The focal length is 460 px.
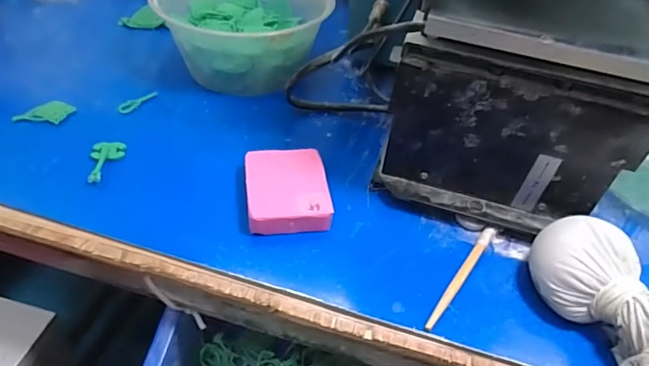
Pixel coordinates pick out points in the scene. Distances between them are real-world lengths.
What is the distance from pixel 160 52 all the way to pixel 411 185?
311 mm

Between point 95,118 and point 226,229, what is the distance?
0.17m

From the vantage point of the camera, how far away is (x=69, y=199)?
325 millimetres

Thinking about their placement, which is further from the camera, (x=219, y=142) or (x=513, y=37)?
(x=219, y=142)

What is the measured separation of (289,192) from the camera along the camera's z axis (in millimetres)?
323

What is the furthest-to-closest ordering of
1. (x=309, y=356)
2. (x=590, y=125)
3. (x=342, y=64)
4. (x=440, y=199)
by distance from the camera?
(x=342, y=64), (x=309, y=356), (x=440, y=199), (x=590, y=125)

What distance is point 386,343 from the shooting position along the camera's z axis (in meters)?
0.28

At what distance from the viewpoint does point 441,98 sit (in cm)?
29.1

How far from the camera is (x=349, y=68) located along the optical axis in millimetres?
493

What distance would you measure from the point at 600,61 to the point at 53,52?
1.599 feet

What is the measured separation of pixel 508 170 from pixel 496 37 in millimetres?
108

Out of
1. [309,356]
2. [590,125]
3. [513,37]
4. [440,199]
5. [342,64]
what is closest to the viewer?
[513,37]

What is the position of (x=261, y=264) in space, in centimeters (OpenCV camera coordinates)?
(-4.2, 5.4, 30.3)

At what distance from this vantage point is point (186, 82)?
0.45m

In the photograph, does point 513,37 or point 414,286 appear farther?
point 414,286

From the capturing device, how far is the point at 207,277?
0.29 metres

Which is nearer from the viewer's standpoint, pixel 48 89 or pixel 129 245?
pixel 129 245

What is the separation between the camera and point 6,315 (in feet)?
1.36

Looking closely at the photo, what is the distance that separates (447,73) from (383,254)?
0.415ft

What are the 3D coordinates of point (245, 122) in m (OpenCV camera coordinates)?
(-0.071, -0.054, 0.411)

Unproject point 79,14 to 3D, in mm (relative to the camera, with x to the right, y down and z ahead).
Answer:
(-287, -197, 536)

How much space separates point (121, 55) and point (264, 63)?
171mm

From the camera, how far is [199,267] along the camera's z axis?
0.976 feet
